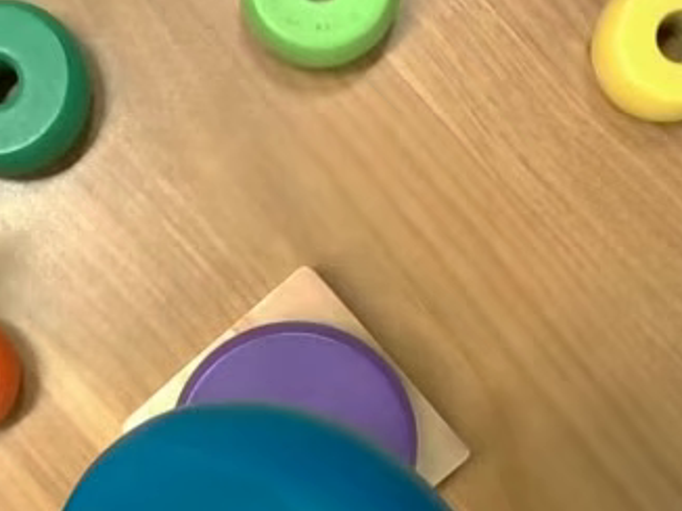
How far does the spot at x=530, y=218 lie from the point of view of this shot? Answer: 294 millimetres.
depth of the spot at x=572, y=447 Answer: 289 millimetres.
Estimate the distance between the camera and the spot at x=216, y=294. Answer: 286 millimetres.
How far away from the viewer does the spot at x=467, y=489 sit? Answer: 286 millimetres.
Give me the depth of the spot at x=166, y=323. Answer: 284 millimetres.
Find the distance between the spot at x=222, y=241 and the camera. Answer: 287 millimetres.
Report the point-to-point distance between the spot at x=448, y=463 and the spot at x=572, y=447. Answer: 51 millimetres.
